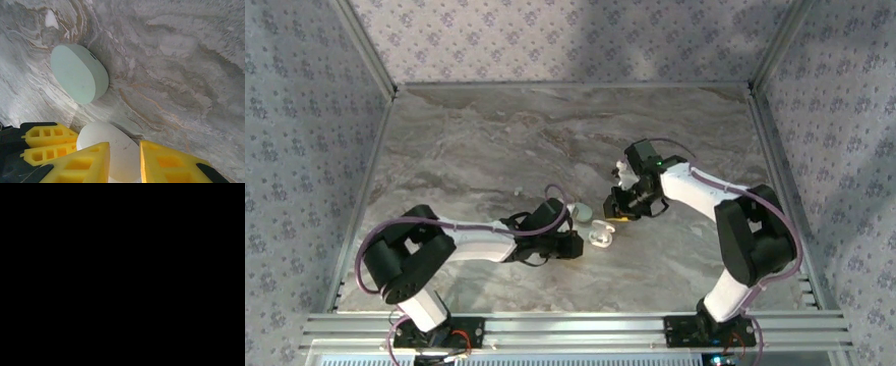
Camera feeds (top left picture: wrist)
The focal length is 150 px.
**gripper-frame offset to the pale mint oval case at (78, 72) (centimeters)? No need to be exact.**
left: 4, then up: 3, then forward: 5

